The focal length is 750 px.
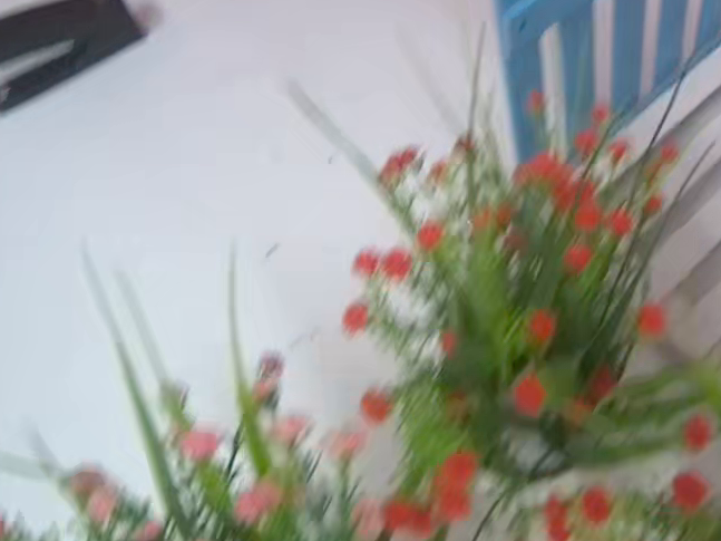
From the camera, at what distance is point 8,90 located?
21.45 inches

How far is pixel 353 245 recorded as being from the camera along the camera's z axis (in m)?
0.444

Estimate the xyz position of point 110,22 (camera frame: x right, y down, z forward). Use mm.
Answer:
(-162, -159, 544)

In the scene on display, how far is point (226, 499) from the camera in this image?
0.239 metres

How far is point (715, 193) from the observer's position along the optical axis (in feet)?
1.308

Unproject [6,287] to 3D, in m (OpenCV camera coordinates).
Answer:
(-0.188, 0.003, 0.484)

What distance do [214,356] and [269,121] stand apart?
146 mm

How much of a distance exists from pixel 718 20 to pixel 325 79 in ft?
0.850

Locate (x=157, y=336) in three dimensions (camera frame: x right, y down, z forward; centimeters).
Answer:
(-10.1, 2.9, 44.6)

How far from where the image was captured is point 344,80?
1.649 feet

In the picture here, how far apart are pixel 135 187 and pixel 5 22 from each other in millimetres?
136

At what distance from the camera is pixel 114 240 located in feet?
1.580

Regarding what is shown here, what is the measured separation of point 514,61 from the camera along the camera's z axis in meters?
0.332

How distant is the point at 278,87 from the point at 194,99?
0.175ft

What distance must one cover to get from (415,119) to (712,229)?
19.4cm

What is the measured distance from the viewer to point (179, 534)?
0.244 metres

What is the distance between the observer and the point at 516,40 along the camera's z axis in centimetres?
32.5
